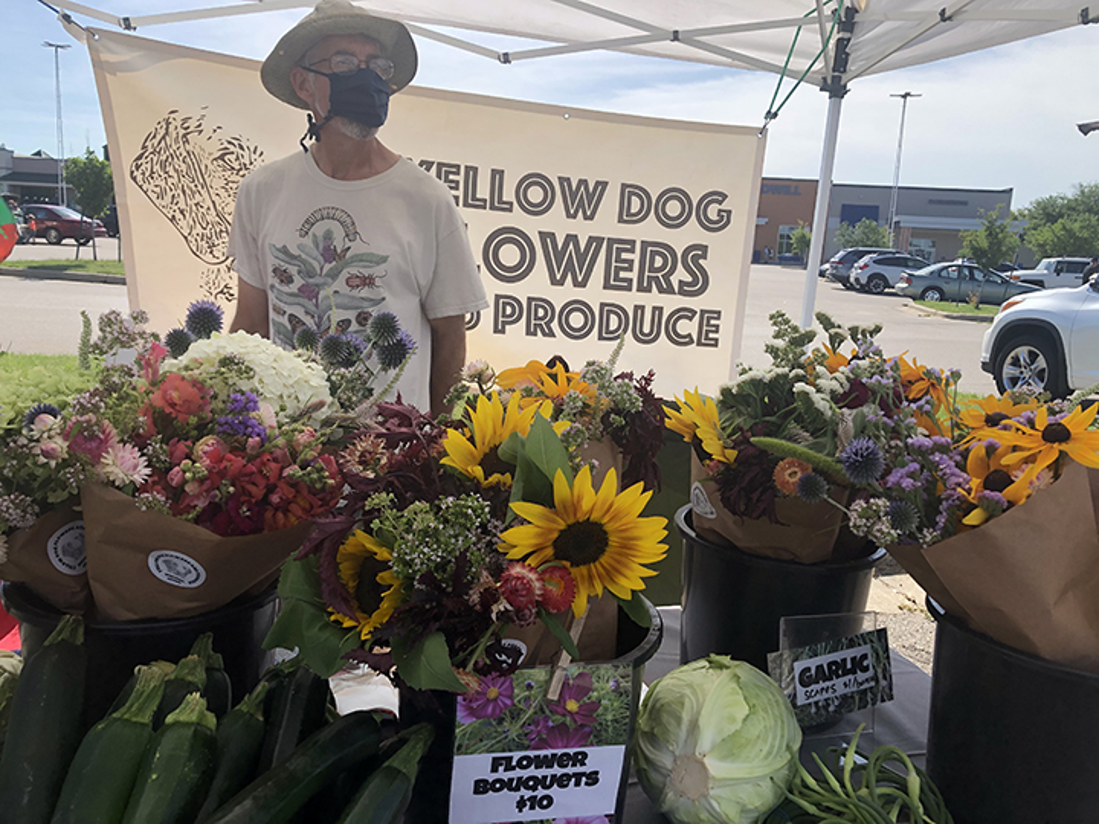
[request] From the camera, how far is the white t-shirt @ (354, 254) (m)? No need to be exact.
[reply] Approx. 2.2 m.
[request] In this image, is the white t-shirt @ (354, 254) narrower than 1.4 m?
[reply] Yes.
[request] Wider than 0.1 m? I mean the zucchini @ (237, 751).
[reply] No.
